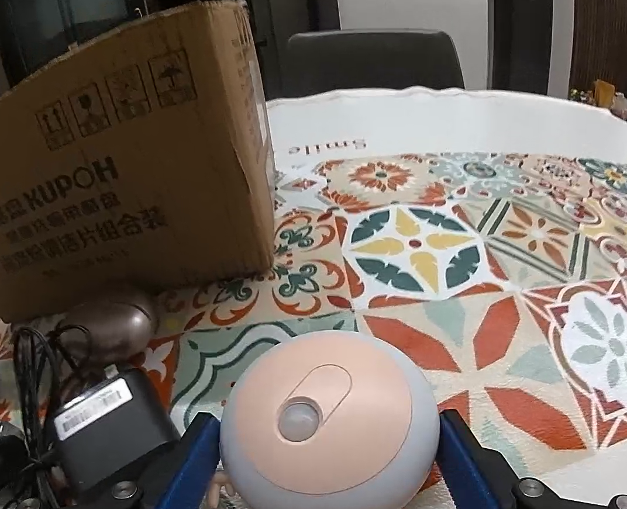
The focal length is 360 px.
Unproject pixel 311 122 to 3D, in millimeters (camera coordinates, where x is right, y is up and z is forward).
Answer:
(-3, 168, 435)

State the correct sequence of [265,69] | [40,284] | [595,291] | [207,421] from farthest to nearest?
1. [265,69]
2. [40,284]
3. [595,291]
4. [207,421]

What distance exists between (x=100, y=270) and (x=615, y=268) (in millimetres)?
327

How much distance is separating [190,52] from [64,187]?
93 millimetres

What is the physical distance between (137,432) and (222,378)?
52 millimetres

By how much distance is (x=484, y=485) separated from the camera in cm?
6.3

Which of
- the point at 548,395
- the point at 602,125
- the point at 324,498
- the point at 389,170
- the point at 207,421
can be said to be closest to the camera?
the point at 324,498

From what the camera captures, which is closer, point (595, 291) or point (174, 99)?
point (174, 99)

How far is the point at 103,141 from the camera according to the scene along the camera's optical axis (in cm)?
14.2

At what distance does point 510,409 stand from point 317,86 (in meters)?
0.717

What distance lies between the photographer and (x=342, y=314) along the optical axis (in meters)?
0.176

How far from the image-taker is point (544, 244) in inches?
8.00

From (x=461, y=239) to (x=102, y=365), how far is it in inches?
8.69

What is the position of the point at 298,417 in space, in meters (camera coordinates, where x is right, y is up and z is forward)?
(-0.004, -0.043, 0.088)

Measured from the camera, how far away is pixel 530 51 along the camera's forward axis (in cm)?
227.8

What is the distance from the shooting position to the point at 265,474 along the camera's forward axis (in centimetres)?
7.9

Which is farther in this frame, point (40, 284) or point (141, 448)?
point (40, 284)

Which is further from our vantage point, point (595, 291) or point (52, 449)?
point (595, 291)

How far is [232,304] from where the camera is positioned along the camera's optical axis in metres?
0.191

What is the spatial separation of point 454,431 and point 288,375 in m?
0.051

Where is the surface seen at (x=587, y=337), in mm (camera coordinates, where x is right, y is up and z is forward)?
(141, -36, 142)

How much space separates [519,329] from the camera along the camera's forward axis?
0.504ft

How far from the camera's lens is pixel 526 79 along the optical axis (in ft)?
8.138
